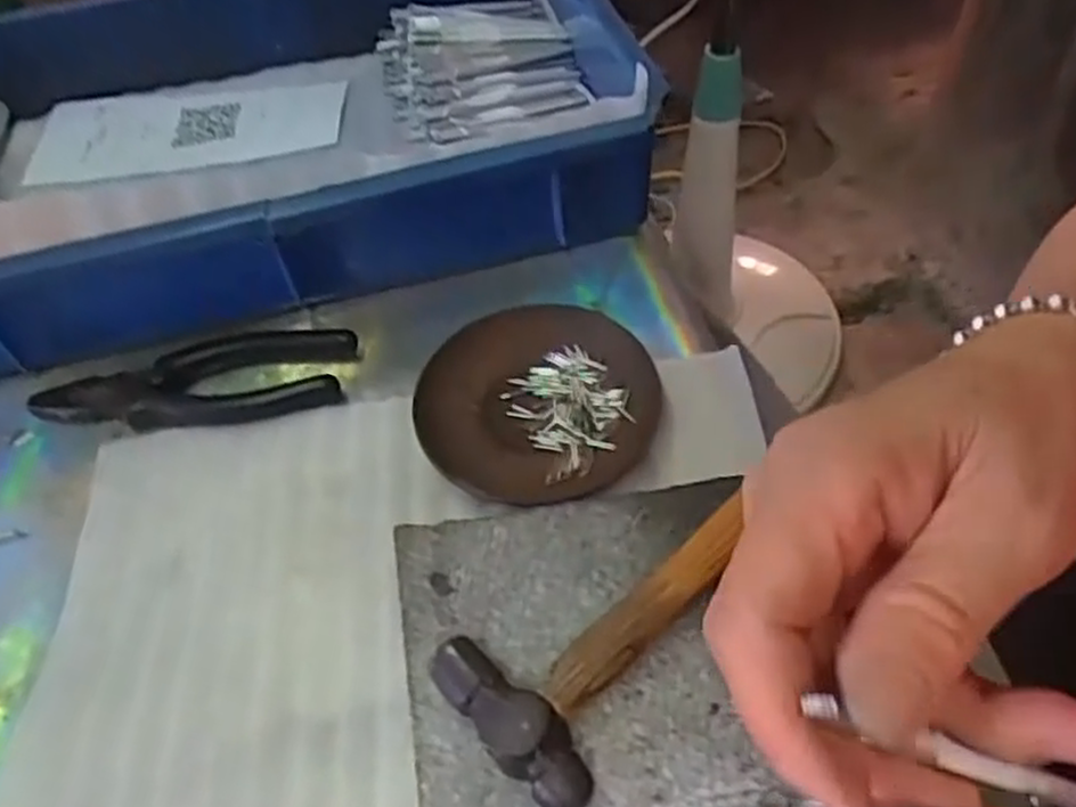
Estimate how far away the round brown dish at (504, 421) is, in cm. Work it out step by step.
Opposite edges: (411, 405), (662, 404)
Actual span across the view ≈ 12.2 cm
Span in pixels = √((662 − 411)² + (405 − 404)²) = 251 px
Focal length ≈ 870 px
Distance from the camera = focal length × actual span ÷ span in pixels = 870 × 12.2 ÷ 251 = 42.3 cm
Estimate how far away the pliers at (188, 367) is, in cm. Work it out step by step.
Opposite edges: (28, 409), (359, 354)
Actual span across the view ≈ 17.5 cm
Span in pixels = √((359 − 28)² + (409 − 354)²) = 336 px
Distance from the camera = focal length × actual span ÷ span in pixels = 870 × 17.5 ÷ 336 = 45.3 cm
